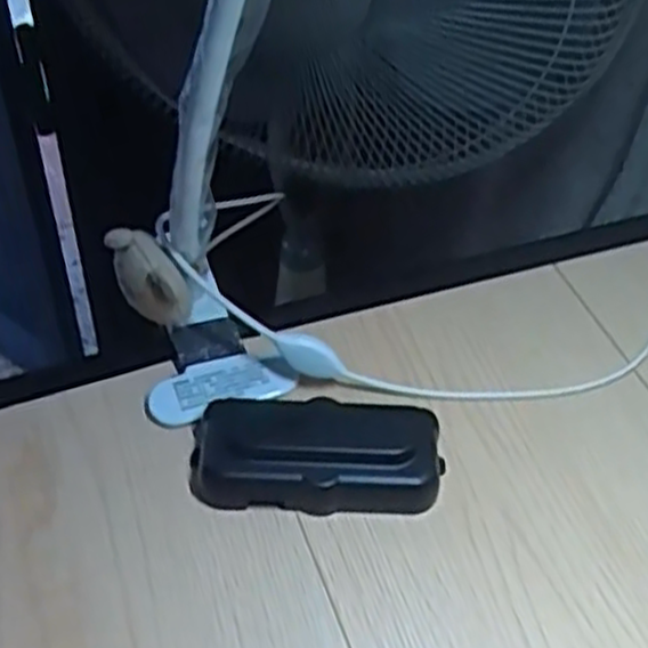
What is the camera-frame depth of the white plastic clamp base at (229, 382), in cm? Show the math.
Opposite edges: (145, 411), (287, 366)
True span across the line of sight: about 7.1 cm
Apparent span = sqrt((287 - 145)^2 + (411 - 366)^2) = 149 px
Focal length: about 910 px
Distance = focal length * true span / apparent span = 910 * 7.1 / 149 = 43.4 cm
